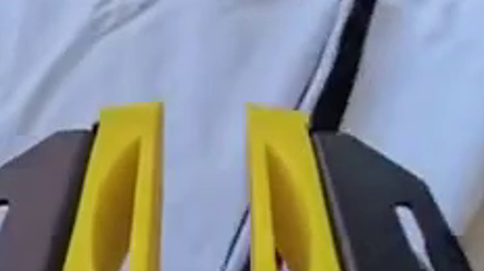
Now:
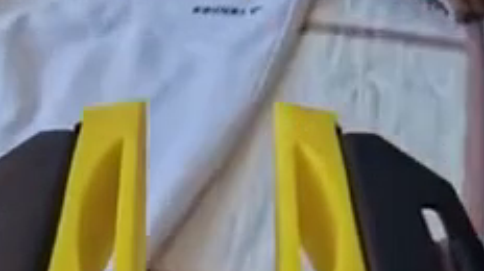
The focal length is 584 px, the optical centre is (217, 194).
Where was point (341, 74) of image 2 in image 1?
out of view
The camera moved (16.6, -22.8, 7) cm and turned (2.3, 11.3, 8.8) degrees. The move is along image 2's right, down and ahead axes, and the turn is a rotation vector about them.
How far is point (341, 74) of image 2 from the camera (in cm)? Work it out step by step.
In image 1: out of view, so can't triangulate
Depth by eye ≈ 32.6 cm
